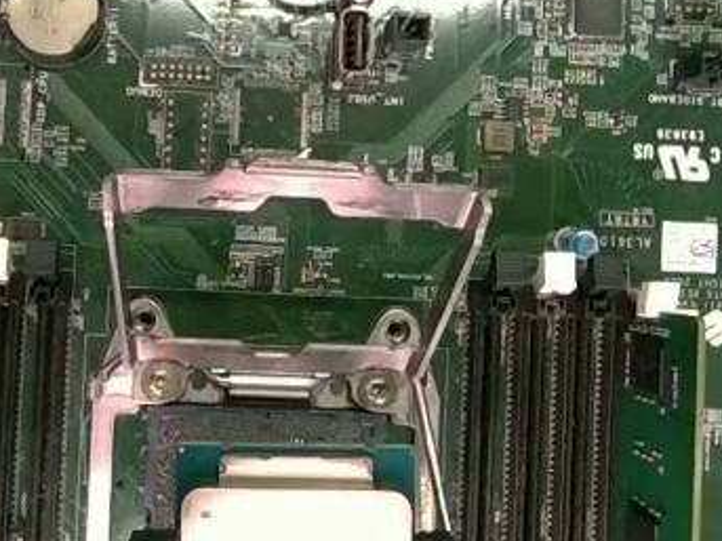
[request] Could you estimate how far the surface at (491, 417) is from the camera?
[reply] 19.0cm from the camera.
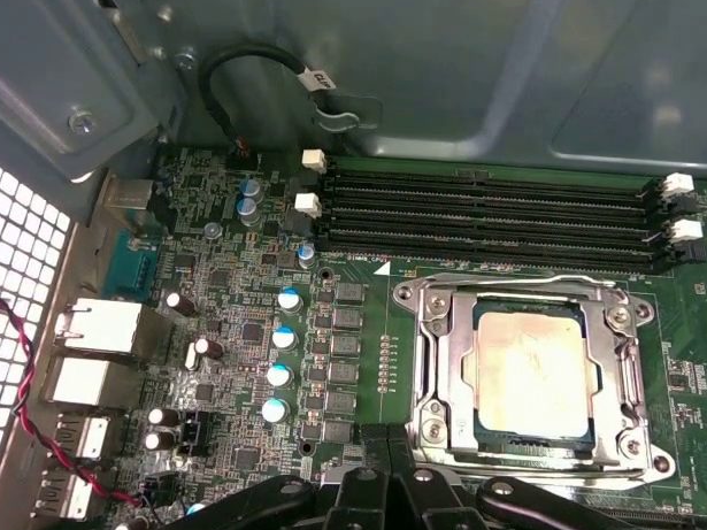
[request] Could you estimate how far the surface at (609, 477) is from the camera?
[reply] 15.6cm from the camera.
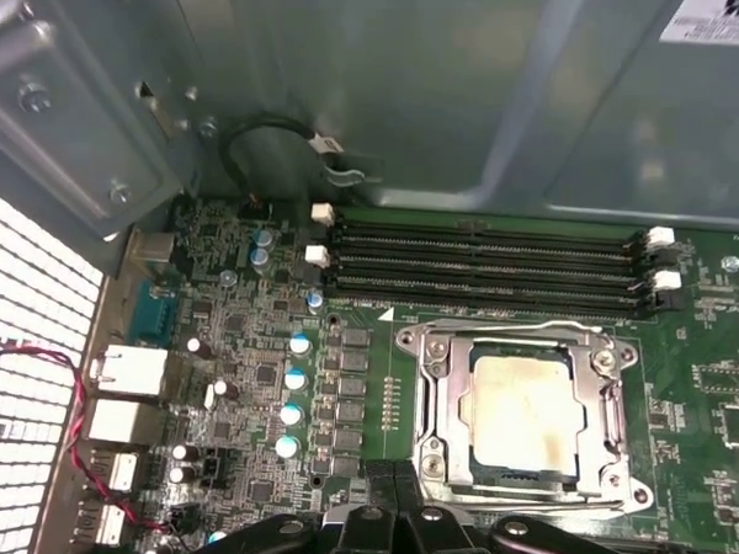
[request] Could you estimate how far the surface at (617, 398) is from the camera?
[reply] 19.6cm from the camera.
